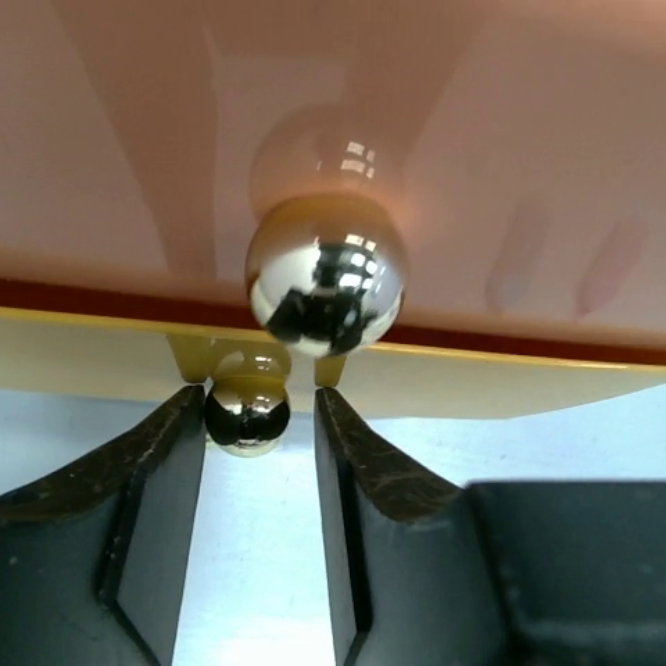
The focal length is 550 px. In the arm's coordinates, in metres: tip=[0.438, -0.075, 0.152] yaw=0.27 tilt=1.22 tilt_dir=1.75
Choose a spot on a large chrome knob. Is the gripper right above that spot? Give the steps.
Large chrome knob: pixel (325, 289)
Spot straight below the gripper: (258, 399)
Gap right in the image ~ -0.007 m (as if seen from straight overhead; perspective puts the point's pixel right of the landing spot)
Gap up in the image ~ -0.002 m
Image right, in the arm's axes = (cos(yaw), sin(yaw)) = (cos(0.27), sin(0.27)) = (0.964, 0.267)
Image up, in the arm's axes = (-sin(yaw), cos(yaw)) = (-0.267, 0.964)
Move = gap right * image right + gap up * image up = -0.007 * (0.964, 0.267) + (-0.002) * (-0.267, 0.964) = (-0.006, -0.004) m
Target = tip + move = (0.438, -0.075) + (-0.006, -0.004) = (0.432, -0.079) m
Length of the move = sqrt((-0.006)**2 + (-0.004)**2) = 0.007 m
Lined up (within 0.02 m)? 0.007 < 0.02, so yes
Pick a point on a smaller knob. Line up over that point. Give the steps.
Smaller knob: pixel (247, 416)
Spot straight below the gripper: (258, 399)
Gap right in the image ~ -0.004 m
Gap up in the image ~ -0.006 m
Image right, in the arm's axes = (cos(yaw), sin(yaw)) = (cos(0.27), sin(0.27)) = (0.964, 0.267)
Image up, in the arm's axes = (-sin(yaw), cos(yaw)) = (-0.267, 0.964)
Move = gap right * image right + gap up * image up = -0.004 * (0.964, 0.267) + (-0.006) * (-0.267, 0.964) = (-0.002, -0.007) m
Target = tip + move = (0.438, -0.075) + (-0.002, -0.007) = (0.436, -0.082) m
Length of the move = sqrt((-0.002)**2 + (-0.007)**2) = 0.007 m
Lined up before moving (within 0.02 m)? 0.007 < 0.02, so yes
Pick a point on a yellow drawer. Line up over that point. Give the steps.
Yellow drawer: pixel (11, 354)
Spot straight below the gripper: (258, 399)
Gap right in the image ~ -0.063 m
Gap up in the image ~ 0.007 m
Image right, in the arm's axes = (cos(yaw), sin(yaw)) = (cos(0.27), sin(0.27)) = (0.964, 0.267)
Image up, in the arm's axes = (-sin(yaw), cos(yaw)) = (-0.267, 0.964)
Move = gap right * image right + gap up * image up = -0.063 * (0.964, 0.267) + 0.007 * (-0.267, 0.964) = (-0.063, -0.010) m
Target = tip + move = (0.438, -0.075) + (-0.063, -0.010) = (0.375, -0.085) m
Length of the move = sqrt((-0.063)**2 + (-0.010)**2) = 0.064 m
Lined up before moving (within 0.02 m)? 0.064 >= 0.02, so no
